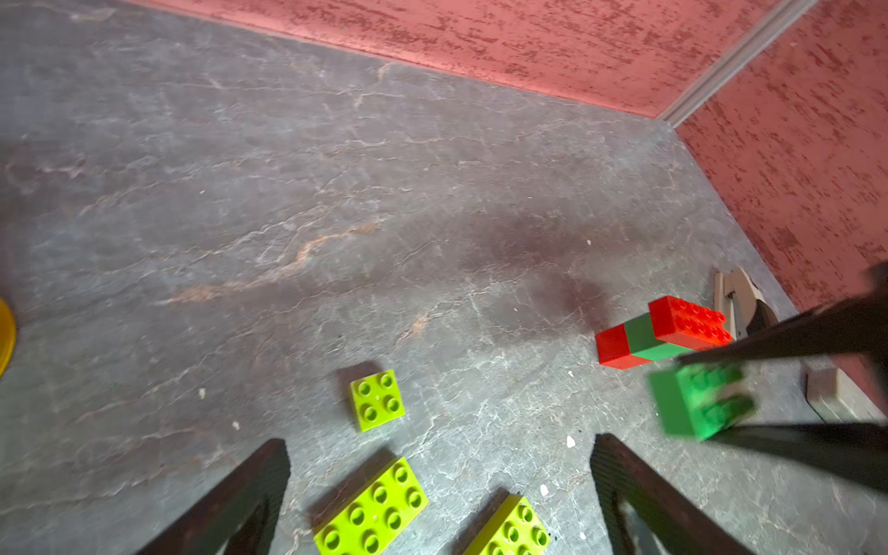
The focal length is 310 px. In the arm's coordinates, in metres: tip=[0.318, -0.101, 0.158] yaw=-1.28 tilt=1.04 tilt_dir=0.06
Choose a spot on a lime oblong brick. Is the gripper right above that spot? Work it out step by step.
Lime oblong brick: pixel (372, 509)
Where the gripper would land: (363, 462)
Offset right in the picture: about 0.006 m
Offset up in the picture: about -0.024 m
Picture right, in the arm's axes = (cos(yaw), sin(yaw)) = (cos(-1.28), sin(-1.28)) = (0.287, -0.958)
Picture up, in the arm's axes = (-sin(yaw), cos(yaw)) = (0.958, 0.287)
Move = offset right * picture right + offset up * picture up = 0.006 * (0.287, -0.958) + (-0.024) * (0.958, 0.287) = (-0.021, -0.013) m
New position = tip + move = (0.318, -0.101) + (-0.021, -0.013) = (0.297, -0.114) m
Length of the move = sqrt((-0.021)^2 + (-0.013)^2) = 0.025 m
Lined up (within 0.02 m)? 0.025 >= 0.02, so no
